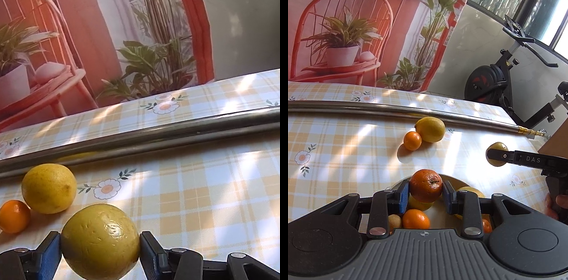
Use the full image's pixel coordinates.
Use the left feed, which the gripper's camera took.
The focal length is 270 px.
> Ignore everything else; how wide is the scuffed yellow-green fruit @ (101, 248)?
Best guess: 1.4 in.
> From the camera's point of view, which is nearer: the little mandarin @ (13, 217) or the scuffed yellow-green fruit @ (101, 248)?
Looks like the scuffed yellow-green fruit.
